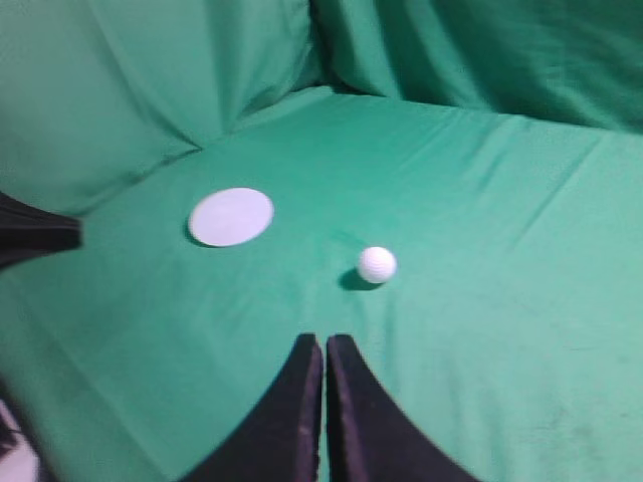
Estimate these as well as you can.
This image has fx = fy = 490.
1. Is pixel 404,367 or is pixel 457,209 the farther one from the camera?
Comparing pixel 404,367 with pixel 457,209, the object at greater depth is pixel 457,209.
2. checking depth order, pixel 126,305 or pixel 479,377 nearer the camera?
In the comparison between pixel 126,305 and pixel 479,377, the closer to the camera is pixel 479,377.
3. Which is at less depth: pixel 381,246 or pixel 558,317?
Comparing pixel 381,246 with pixel 558,317, the nearer to the camera is pixel 558,317.
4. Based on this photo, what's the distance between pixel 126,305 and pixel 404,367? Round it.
The direct distance between pixel 126,305 and pixel 404,367 works out to 36cm.
